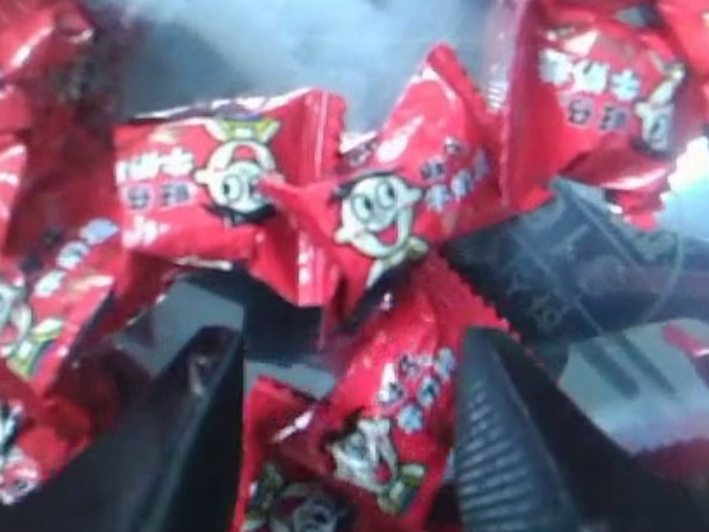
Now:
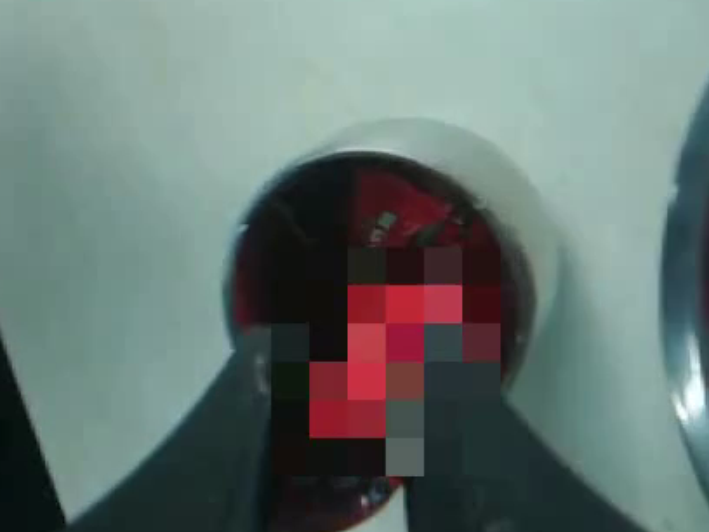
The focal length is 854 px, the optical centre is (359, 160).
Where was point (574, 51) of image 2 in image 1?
out of view
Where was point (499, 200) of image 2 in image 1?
out of view
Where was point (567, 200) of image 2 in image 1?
out of view
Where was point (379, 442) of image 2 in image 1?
on the gripper
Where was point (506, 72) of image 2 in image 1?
out of view
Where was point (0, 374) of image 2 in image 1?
out of view
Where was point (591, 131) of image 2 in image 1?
out of view
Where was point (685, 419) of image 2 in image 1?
out of view
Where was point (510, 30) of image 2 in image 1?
out of view
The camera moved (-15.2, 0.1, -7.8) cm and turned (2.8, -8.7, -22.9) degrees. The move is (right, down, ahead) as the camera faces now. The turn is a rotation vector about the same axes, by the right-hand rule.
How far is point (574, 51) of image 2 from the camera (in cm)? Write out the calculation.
Match in image 1: out of view, so can't triangulate
Depth ≈ 23.9 cm
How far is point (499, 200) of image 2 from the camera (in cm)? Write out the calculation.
Match in image 1: out of view, so can't triangulate
Depth ≈ 18.1 cm
